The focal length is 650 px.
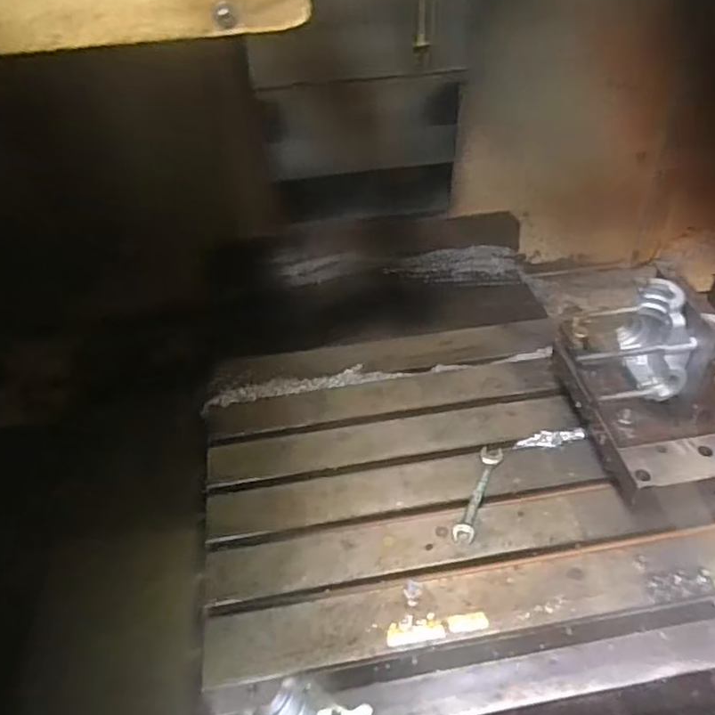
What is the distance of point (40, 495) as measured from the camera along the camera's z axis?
4.008 feet

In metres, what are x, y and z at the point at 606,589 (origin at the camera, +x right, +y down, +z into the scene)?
(0.338, 0.315, 0.871)

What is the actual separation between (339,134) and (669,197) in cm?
120.6

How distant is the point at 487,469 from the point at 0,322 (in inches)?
48.39

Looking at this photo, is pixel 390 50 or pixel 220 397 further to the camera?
pixel 390 50

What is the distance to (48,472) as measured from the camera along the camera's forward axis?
128.8cm

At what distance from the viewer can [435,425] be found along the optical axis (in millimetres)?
1112

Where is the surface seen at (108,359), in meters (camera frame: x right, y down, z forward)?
(-0.701, 0.005, 1.846)

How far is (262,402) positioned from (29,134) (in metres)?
0.723

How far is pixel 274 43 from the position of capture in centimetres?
147.3

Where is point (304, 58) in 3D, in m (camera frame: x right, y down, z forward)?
(-0.125, -0.701, 1.529)

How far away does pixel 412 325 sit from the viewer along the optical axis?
7.025ft

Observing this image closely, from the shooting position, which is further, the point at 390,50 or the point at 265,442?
the point at 390,50

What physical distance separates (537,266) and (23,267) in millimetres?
1574

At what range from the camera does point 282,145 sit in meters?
1.685

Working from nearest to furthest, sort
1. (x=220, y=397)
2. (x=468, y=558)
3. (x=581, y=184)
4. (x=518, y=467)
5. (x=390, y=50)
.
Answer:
(x=468, y=558), (x=518, y=467), (x=220, y=397), (x=390, y=50), (x=581, y=184)

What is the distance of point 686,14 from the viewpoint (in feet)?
6.050

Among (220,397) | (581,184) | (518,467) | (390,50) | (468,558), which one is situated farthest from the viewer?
(581,184)

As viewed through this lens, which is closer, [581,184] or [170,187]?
[170,187]

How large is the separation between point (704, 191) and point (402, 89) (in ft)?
3.937

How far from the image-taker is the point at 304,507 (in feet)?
3.329

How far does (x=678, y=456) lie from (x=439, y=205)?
128.2 cm

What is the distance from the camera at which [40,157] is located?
137.1 centimetres
